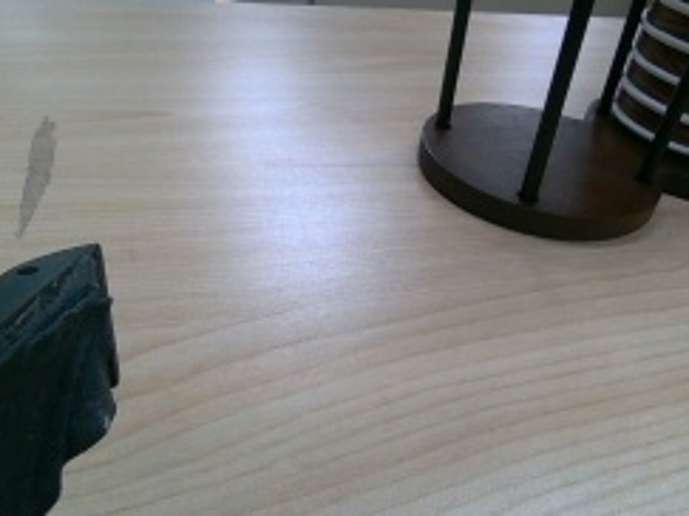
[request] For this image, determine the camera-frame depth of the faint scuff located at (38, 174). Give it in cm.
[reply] 24 centimeters.
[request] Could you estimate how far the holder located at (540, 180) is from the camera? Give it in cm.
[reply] 24 centimeters.
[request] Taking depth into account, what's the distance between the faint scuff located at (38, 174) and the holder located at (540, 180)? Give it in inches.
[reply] 8 inches.
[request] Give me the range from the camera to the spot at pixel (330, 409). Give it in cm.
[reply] 16 centimeters.
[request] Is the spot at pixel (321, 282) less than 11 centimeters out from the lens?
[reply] No.
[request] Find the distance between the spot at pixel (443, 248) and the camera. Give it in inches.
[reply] 9 inches.
